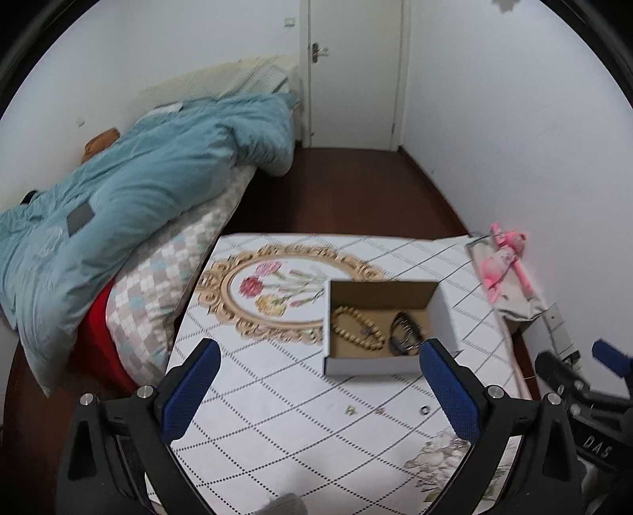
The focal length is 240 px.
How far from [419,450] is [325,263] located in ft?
1.16

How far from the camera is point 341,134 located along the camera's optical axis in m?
1.99

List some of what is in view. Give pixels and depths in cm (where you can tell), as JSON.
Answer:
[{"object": "teal duvet", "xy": [131, 206], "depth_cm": 35.9}, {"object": "black bracelet", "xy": [403, 332]}, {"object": "tan bead bracelet", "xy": [356, 327]}, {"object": "pink plush toy", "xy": [503, 263], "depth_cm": 70.4}, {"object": "open cardboard box", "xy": [442, 312], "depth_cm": 31.7}, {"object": "white door", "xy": [351, 71], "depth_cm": 154.4}]

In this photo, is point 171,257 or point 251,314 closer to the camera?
point 251,314

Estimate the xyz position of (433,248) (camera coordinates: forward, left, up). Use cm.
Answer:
(48.8, -25.0, 4.3)

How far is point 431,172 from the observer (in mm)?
1514

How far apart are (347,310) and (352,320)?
0.058 ft

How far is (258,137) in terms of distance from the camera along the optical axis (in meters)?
0.73

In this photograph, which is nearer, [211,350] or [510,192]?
[211,350]

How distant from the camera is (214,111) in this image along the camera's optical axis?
39.19 inches

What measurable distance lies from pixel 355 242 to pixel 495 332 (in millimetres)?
333

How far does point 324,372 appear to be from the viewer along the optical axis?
11.86 inches

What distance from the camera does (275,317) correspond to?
376 millimetres

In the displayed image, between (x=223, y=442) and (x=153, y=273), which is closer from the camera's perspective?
(x=223, y=442)

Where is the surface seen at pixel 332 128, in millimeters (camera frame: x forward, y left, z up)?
(1955, -129, 1269)

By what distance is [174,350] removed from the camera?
32.4cm

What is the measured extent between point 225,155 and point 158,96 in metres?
1.97

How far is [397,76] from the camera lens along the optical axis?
5.049ft
